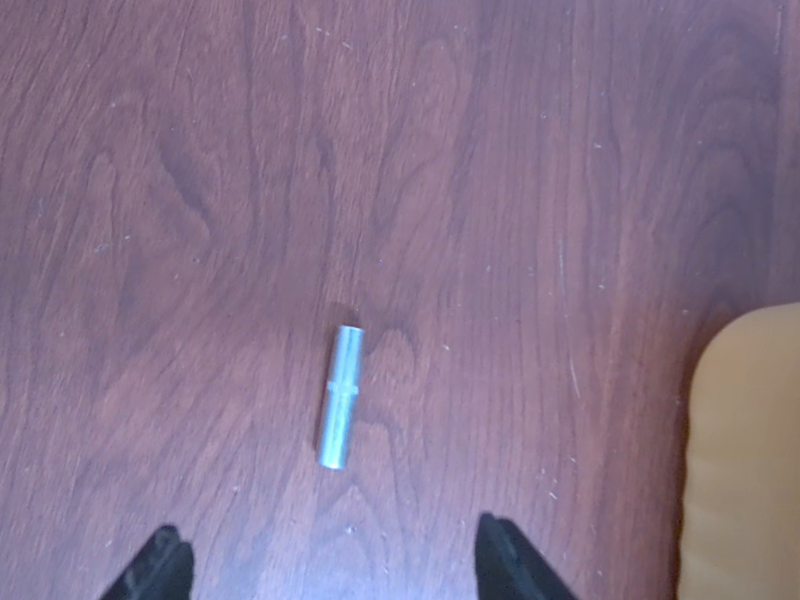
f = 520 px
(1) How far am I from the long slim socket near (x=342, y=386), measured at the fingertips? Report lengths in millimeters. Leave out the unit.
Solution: 91
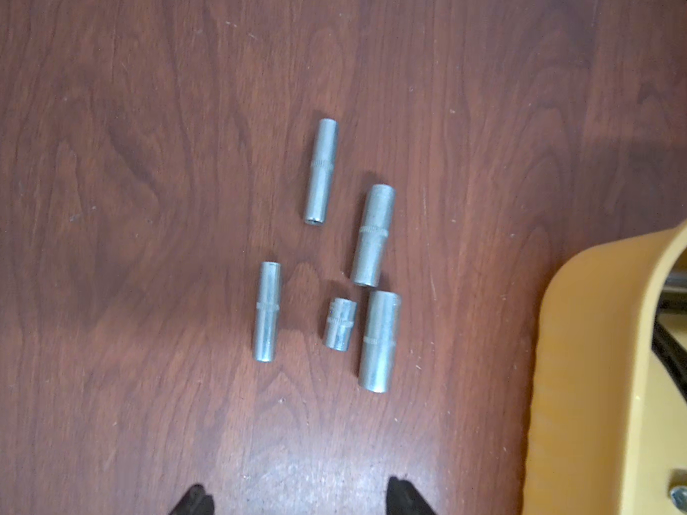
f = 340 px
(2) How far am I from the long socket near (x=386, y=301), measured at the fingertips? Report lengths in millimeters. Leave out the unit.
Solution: 99
